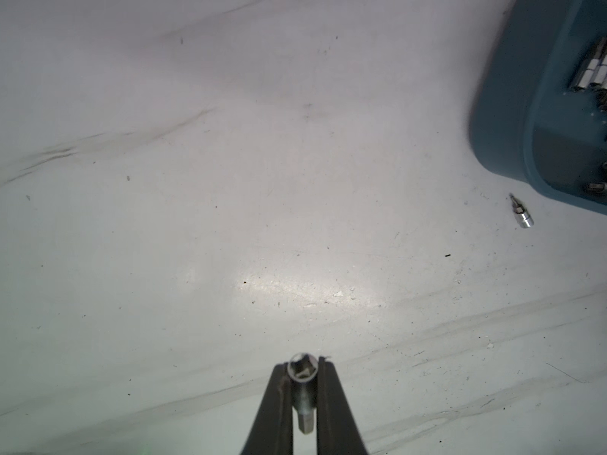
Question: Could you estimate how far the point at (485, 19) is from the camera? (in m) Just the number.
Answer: 0.198

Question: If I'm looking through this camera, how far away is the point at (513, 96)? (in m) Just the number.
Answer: 0.178

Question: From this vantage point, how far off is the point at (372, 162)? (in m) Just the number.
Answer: 0.218

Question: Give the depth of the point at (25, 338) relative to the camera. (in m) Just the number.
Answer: 0.214

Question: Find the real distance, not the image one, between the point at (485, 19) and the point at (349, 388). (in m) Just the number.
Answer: 0.347

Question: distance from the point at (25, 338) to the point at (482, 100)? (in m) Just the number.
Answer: 0.430

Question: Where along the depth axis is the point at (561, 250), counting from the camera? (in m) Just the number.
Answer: 0.285

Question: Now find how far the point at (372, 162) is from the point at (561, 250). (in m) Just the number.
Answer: 0.239

